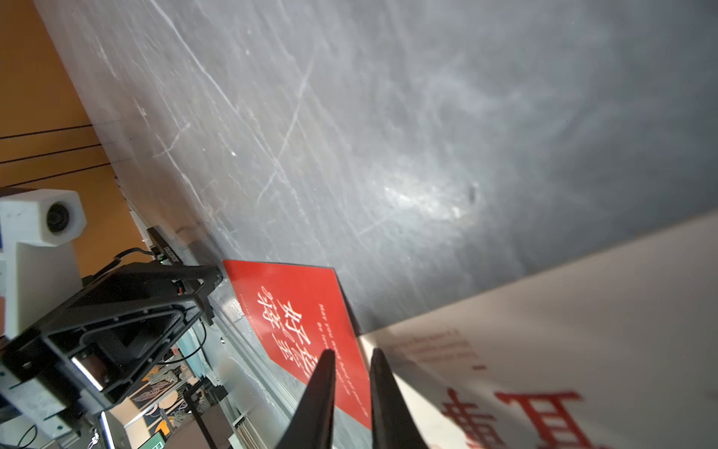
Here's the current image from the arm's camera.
| sensor-to-point (342, 180) distance (cm) | 7.7 |
| distance from camera to point (311, 273) (cm) | 11.3 |
| point (311, 273) to point (280, 45) straight line (cm) | 8.1 |
| point (611, 47) range from camera (cm) | 3.3 |
| nearest to cam (point (362, 276)|point (107, 213)) | point (362, 276) |
| sensor-to-point (280, 45) distance (cm) | 7.3 |
| range point (107, 213) to point (587, 144) (cm) | 77.4 |
